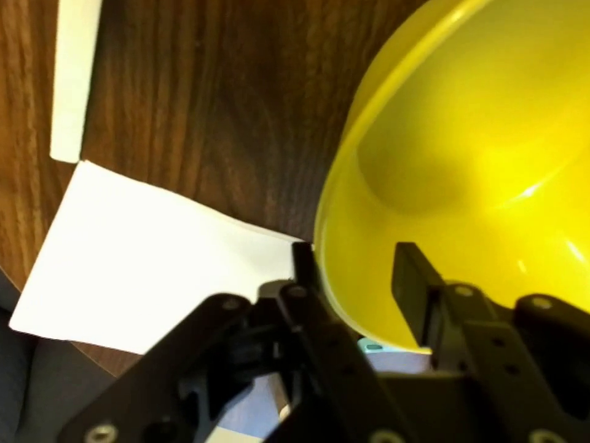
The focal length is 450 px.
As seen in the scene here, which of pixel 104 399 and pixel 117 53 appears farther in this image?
pixel 117 53

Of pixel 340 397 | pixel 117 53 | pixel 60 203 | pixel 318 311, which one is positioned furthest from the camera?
pixel 60 203

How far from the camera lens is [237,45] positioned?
0.533ft

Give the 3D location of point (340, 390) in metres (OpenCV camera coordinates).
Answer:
(0.008, 0.030, 0.081)

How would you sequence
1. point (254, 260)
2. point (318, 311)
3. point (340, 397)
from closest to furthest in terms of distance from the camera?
1. point (340, 397)
2. point (318, 311)
3. point (254, 260)

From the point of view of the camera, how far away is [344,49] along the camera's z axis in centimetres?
17.1

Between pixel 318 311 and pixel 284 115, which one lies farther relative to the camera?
pixel 284 115

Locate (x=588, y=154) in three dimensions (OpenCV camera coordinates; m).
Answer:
(0.130, -0.030, 0.208)

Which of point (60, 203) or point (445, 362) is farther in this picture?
point (60, 203)

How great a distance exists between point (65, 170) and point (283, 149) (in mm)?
92

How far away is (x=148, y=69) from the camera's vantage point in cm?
16.2

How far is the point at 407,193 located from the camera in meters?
0.21

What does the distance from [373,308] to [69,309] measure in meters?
0.17

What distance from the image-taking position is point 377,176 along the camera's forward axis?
0.20 m

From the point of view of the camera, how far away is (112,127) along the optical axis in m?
0.17

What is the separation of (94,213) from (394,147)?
0.14 m

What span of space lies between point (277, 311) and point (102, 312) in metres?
0.16

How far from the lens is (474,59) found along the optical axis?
0.573 feet

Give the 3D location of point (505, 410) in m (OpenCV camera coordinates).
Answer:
(0.035, 0.031, 0.077)

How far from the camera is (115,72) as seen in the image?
0.527 feet

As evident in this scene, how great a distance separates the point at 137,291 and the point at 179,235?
0.05m

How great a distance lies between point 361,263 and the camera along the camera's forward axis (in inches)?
7.40

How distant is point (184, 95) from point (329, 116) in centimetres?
6.0
